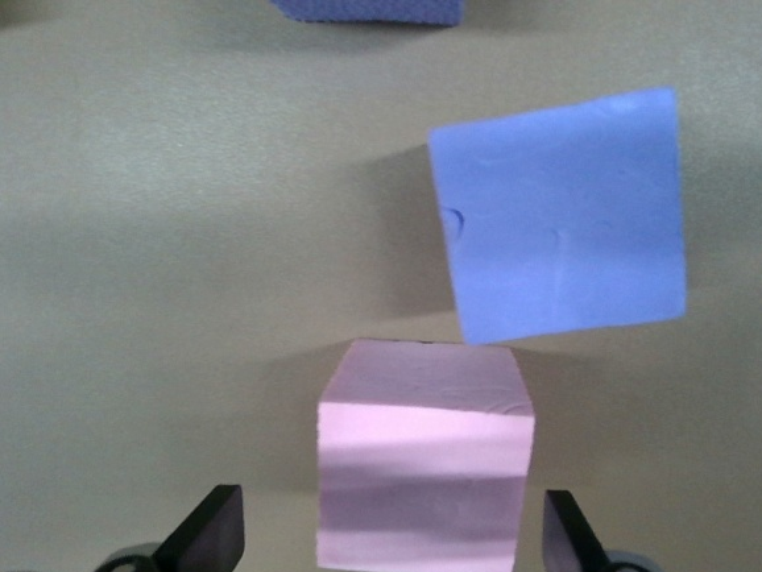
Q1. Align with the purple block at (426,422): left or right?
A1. Right

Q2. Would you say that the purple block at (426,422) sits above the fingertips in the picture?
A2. Yes

